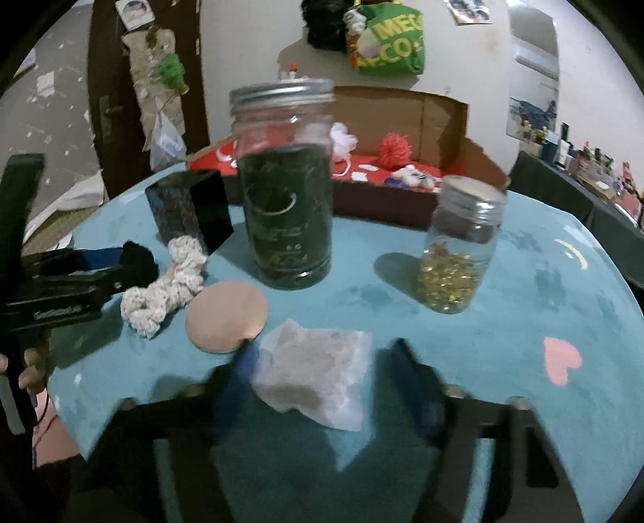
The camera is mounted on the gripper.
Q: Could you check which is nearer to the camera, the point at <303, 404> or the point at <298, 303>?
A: point at <303, 404>
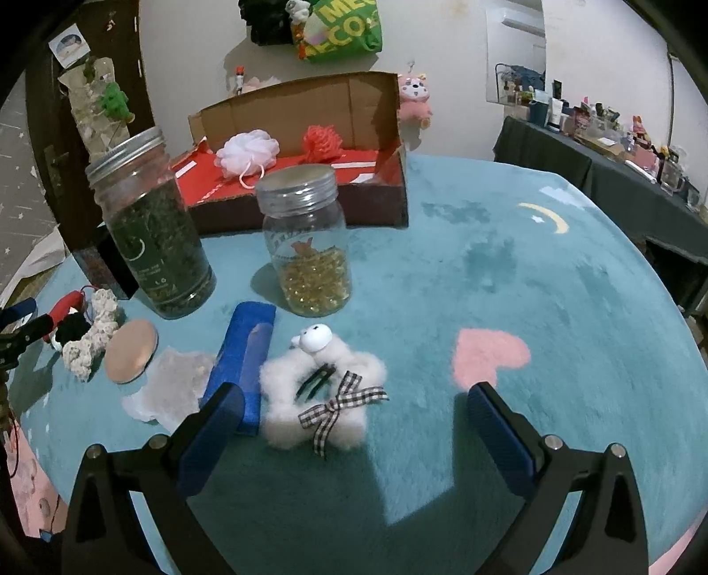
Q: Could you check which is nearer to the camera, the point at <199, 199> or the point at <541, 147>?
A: point at <199, 199>
